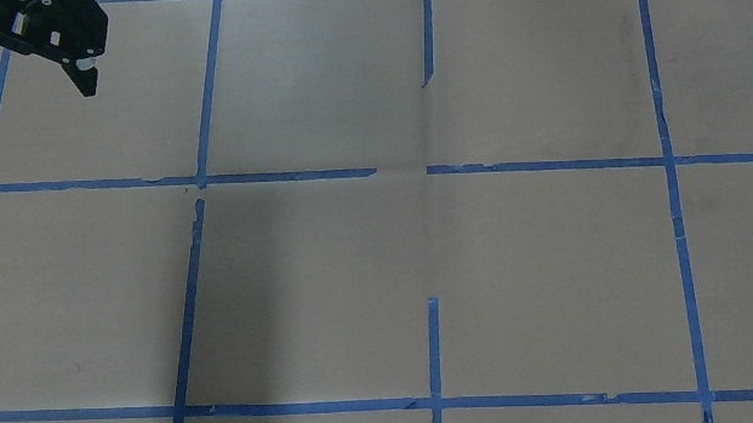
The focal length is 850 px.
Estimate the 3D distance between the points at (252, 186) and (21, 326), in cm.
26.4
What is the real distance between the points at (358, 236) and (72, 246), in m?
0.295
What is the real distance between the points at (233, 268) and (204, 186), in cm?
10.1
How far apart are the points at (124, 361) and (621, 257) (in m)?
0.495
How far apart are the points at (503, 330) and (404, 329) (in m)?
0.095
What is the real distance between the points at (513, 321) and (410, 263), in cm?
11.6
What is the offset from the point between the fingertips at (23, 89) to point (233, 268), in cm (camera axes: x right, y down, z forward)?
7.9, 14.8, 28.9
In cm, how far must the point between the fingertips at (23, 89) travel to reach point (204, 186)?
34.0
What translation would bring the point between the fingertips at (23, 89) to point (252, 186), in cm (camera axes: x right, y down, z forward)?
9.2, 6.6, 32.4
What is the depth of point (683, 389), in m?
0.778
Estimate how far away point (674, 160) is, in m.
0.875
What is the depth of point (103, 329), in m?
0.831
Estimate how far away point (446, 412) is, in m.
0.777
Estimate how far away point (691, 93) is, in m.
0.904
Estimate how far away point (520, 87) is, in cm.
91.6
